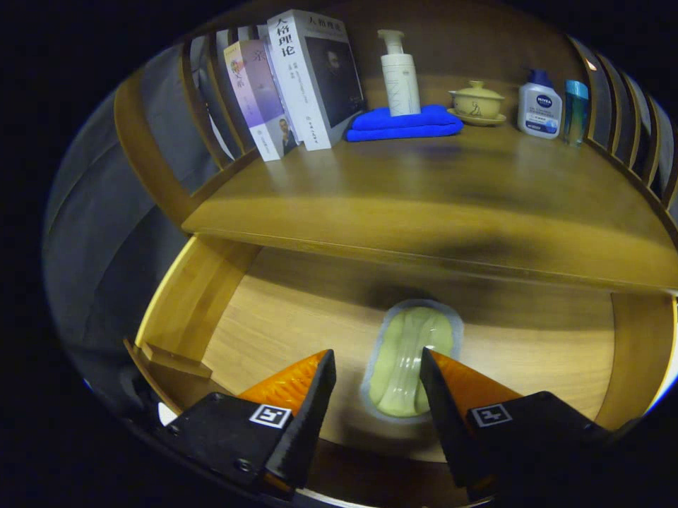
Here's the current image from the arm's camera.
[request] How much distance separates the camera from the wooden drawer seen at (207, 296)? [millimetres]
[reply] 254 mm.
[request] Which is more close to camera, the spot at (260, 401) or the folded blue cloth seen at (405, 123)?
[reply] The spot at (260, 401).
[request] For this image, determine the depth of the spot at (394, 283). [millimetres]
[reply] 240 mm.
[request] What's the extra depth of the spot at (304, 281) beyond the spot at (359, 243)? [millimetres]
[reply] 144 mm.
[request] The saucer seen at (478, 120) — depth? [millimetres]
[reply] 210 mm.
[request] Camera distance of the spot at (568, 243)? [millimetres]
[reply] 86 mm.
